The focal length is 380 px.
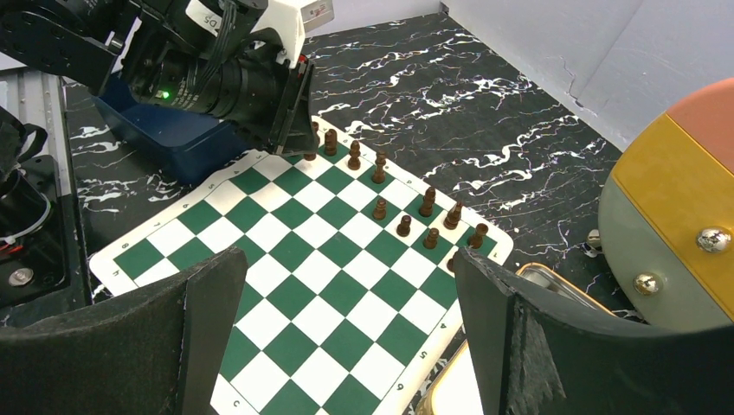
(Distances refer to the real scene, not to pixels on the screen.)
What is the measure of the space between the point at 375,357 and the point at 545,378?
0.291 meters

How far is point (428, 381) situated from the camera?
338 mm

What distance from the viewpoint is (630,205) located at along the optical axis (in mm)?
366

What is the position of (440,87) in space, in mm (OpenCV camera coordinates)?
(120, -206, 622)

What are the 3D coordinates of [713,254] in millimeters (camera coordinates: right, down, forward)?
(280, 35, 300)

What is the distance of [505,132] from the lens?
1.855ft

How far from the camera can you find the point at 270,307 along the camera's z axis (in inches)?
14.49

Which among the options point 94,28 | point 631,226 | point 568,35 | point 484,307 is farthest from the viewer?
point 568,35

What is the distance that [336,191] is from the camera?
1.524ft

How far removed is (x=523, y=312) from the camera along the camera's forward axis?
0.283 ft

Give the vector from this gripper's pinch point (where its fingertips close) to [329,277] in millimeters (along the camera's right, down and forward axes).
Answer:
(-32, 52, 243)

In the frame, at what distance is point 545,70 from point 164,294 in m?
0.723

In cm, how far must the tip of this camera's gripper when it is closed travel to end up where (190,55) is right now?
21.6

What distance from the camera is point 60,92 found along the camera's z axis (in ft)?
1.782

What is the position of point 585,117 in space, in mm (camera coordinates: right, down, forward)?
(355, -154, 607)

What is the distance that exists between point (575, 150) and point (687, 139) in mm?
251

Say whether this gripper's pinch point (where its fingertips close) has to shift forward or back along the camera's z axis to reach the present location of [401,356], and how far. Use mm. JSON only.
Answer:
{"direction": "forward", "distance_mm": 200}

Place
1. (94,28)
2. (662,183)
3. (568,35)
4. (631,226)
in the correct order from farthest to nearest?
(568,35), (631,226), (662,183), (94,28)

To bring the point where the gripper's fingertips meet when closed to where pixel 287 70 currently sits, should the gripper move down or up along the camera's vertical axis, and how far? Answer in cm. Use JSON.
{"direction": "up", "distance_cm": 14.5}

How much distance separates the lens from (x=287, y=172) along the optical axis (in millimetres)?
478

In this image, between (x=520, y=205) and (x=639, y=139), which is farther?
(x=520, y=205)

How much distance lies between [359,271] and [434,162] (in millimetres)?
198

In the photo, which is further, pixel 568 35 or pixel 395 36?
pixel 395 36

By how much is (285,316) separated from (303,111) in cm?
20.9

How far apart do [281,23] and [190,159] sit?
0.652ft

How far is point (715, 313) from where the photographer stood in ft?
1.008

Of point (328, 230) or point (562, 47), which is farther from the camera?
point (562, 47)
